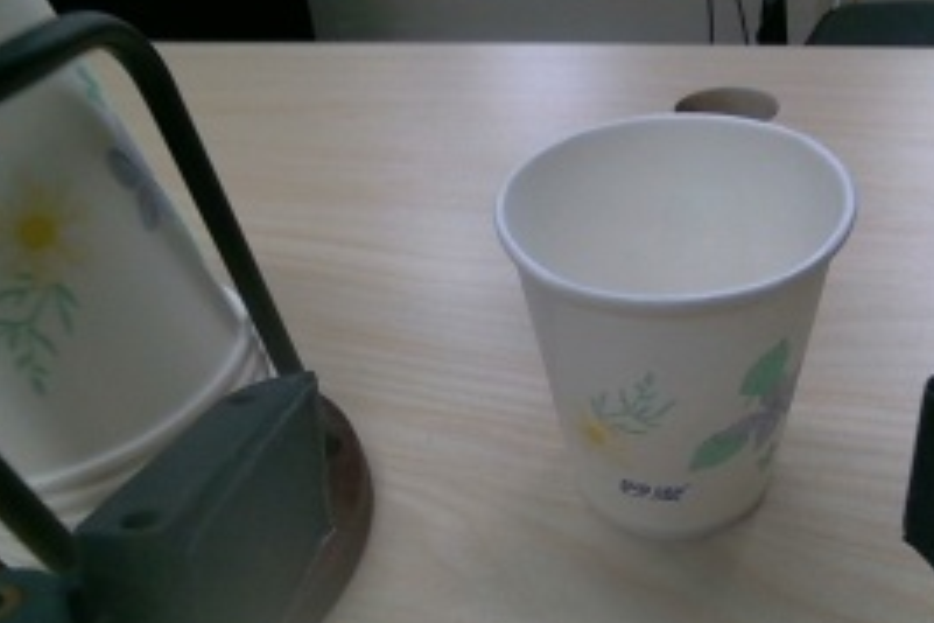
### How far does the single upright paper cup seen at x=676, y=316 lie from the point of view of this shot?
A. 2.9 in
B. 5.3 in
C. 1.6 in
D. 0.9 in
B

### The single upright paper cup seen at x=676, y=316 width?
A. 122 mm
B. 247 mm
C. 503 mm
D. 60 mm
D

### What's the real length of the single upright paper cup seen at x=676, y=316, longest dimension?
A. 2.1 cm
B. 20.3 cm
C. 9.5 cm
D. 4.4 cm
C

